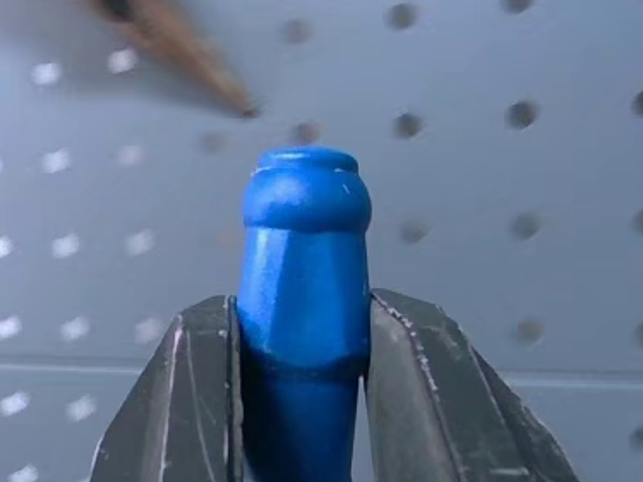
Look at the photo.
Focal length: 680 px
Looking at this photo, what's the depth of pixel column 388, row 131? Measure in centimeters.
Roughly 15.9 centimeters from the viewpoint.
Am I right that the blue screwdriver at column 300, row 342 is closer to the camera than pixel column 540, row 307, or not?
yes
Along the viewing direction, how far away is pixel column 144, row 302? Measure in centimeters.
Its depth is about 18.0 centimeters.
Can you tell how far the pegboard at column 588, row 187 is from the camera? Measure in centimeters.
Depth: 15.1 centimeters.
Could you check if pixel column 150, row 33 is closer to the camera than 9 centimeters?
no
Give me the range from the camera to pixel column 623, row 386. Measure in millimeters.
Pixel column 623, row 386 sits about 155 millimeters away.
